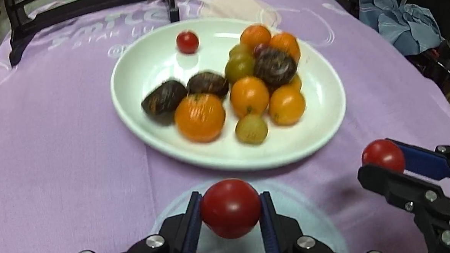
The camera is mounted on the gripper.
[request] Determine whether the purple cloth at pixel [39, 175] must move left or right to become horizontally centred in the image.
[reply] right
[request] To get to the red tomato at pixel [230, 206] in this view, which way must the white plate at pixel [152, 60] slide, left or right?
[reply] right
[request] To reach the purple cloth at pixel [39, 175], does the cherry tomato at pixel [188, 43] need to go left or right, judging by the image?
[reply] left
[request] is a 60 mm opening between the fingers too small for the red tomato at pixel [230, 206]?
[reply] no
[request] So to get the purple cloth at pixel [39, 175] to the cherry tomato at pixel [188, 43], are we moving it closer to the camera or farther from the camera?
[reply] farther
